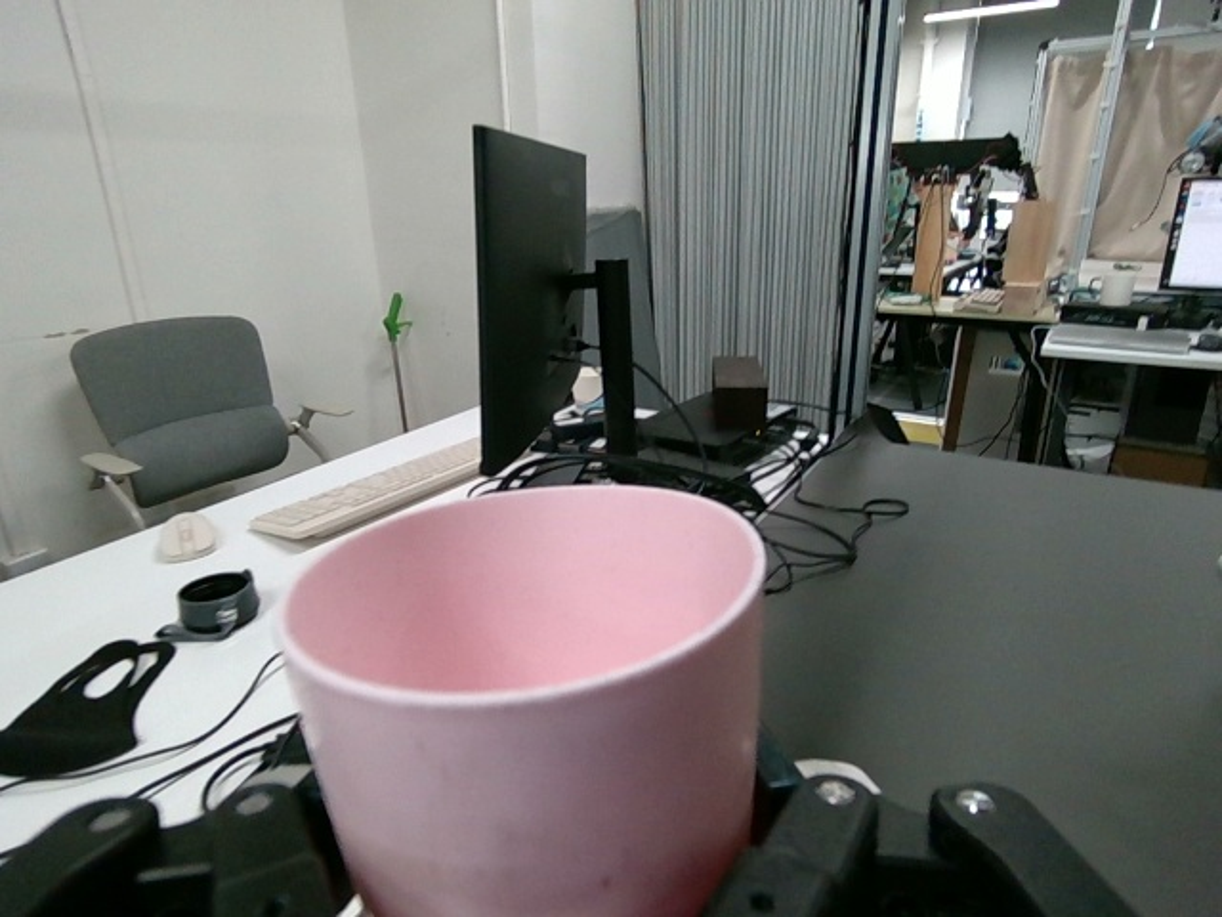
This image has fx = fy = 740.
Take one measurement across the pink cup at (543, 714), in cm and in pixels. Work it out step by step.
True size: about 6.0 cm
Edges: (306, 741), (758, 690)
Apparent size = sqrt((758 - 306)^2 + (741 - 690)^2) = 455 px
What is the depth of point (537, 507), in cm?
14.5
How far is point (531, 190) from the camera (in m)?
0.769
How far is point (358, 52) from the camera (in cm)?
232.2
